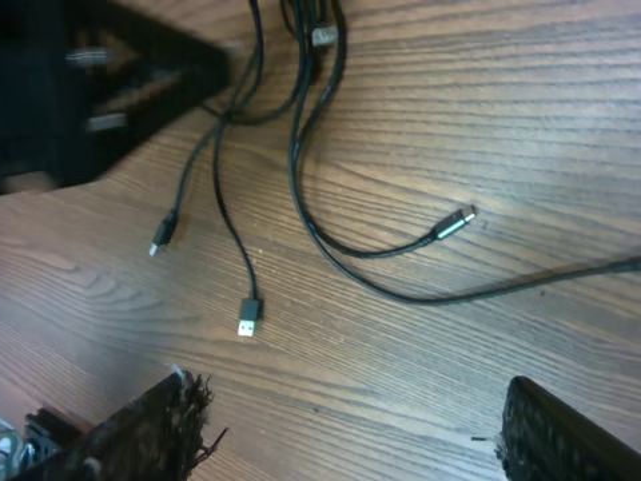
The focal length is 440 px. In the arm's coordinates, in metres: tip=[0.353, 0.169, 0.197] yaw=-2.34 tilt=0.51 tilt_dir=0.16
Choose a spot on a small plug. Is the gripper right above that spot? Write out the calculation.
Small plug: pixel (166, 229)
Spot straight below the gripper: (490, 254)
Offset right in the picture ≈ -0.288 m
Offset up in the picture ≈ 0.001 m
Picture right, in the arm's axes = (cos(yaw), sin(yaw)) = (cos(-2.34), sin(-2.34)) = (-0.696, -0.718)
Picture up, in the arm's axes = (-sin(yaw), cos(yaw)) = (0.718, -0.696)
Move = offset right × picture right + offset up × picture up = -0.288 × (-0.696, -0.718) + 0.001 × (0.718, -0.696) = (0.201, 0.206) m
Goal = tip + move = (0.353, 0.169) + (0.201, 0.206) = (0.554, 0.375) m
Length of the move = √(0.201² + 0.206²) = 0.288 m
Lined up (within 0.02 m)? 0.288 ≥ 0.02, so no
